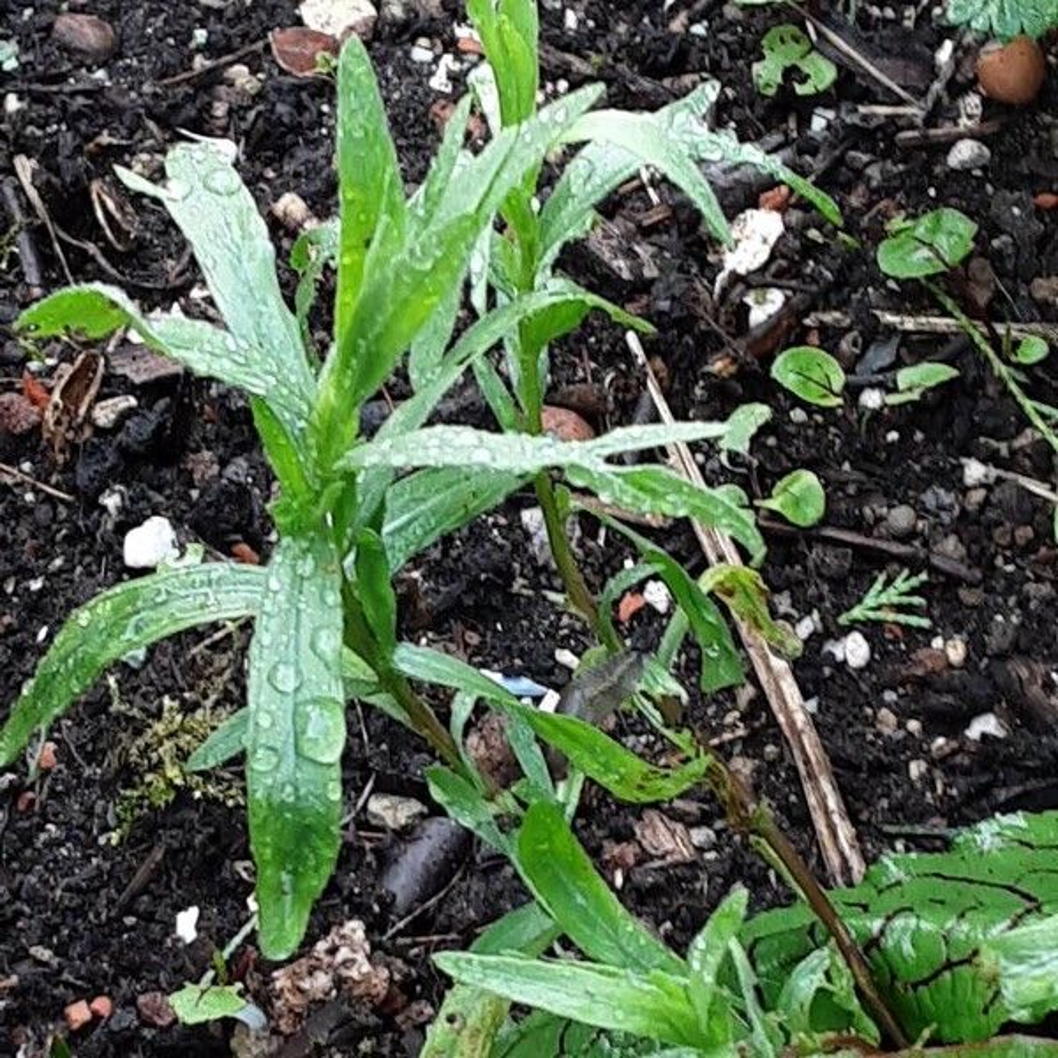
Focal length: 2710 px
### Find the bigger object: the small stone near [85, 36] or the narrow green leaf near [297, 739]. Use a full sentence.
Comparing the small stone near [85, 36] with the narrow green leaf near [297, 739] by longest dimension, the larger is the narrow green leaf.

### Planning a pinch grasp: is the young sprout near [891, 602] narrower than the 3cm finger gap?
Yep.

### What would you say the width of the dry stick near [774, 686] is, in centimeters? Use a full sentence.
The width of the dry stick near [774, 686] is 0.7cm.

